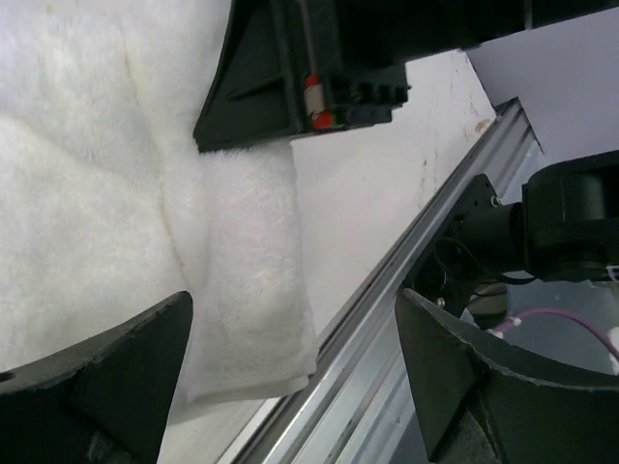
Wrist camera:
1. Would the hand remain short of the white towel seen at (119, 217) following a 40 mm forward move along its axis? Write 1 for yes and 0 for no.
1
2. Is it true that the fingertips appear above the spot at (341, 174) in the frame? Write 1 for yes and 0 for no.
0
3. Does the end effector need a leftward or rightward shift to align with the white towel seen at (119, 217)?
left
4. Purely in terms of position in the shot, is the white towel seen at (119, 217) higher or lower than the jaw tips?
higher
